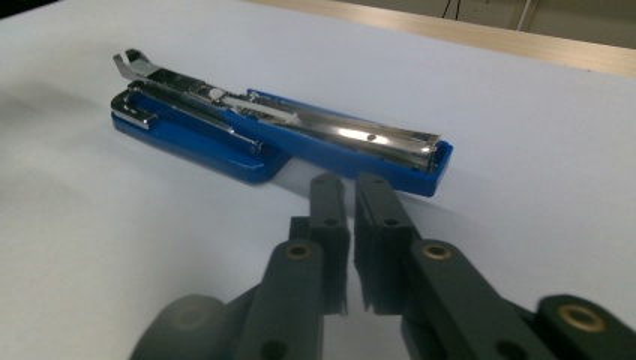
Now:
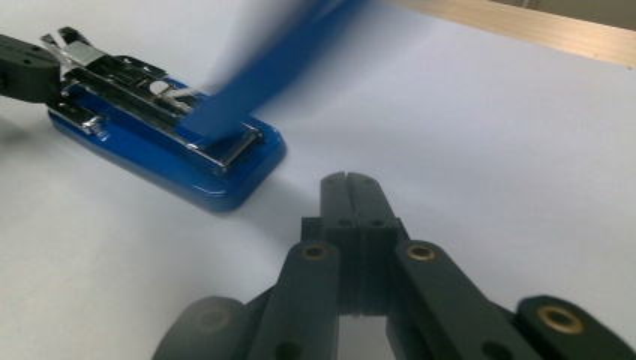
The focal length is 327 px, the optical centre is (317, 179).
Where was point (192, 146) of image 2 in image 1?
[233, 131]
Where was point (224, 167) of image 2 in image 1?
[259, 146]
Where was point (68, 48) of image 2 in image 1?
[132, 64]
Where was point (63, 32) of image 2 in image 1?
[129, 52]
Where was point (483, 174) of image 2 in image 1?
[468, 152]
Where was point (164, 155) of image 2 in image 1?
[208, 141]
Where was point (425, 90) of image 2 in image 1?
[419, 94]
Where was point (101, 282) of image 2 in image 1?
[162, 234]
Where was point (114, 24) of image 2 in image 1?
[156, 52]
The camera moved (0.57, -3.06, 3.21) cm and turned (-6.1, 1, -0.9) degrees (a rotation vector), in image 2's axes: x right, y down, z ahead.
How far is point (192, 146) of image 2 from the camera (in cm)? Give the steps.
Match in image 1: (233, 131)
Lens distortion: small
Corrected for the turn = (233, 131) rotated by (6.1, -1, 0.9) degrees = (226, 93)
Disparity in y = 93 - 146 = -53 px
Pixels from centre = 93 - 179 = -86 px
Depth = (focal length * move down - pixels from centre * move ahead) / disparity = (327 * (-3.06) - (-86) * 3.21) / (-53) = (-1000.62 - (-276.06)) / (-53) = -724.56 / (-53) = 13.7 cm
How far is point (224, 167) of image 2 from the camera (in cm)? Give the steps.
Match in image 1: (259, 146)
Lens distortion: small
Corrected for the turn = (259, 146) rotated by (6.1, -1, 0.9) degrees = (253, 109)
Disparity in y = 109 - 167 = -58 px
Pixels from centre = 109 - 179 = -70 px
Depth = (focal length * move down - pixels from centre * move ahead) / disparity = (327 * (-3.06) - (-70) * 3.21) / (-58) = (-1000.62 - (-224.7)) / (-58) = -775.92 / (-58) = 13.4 cm
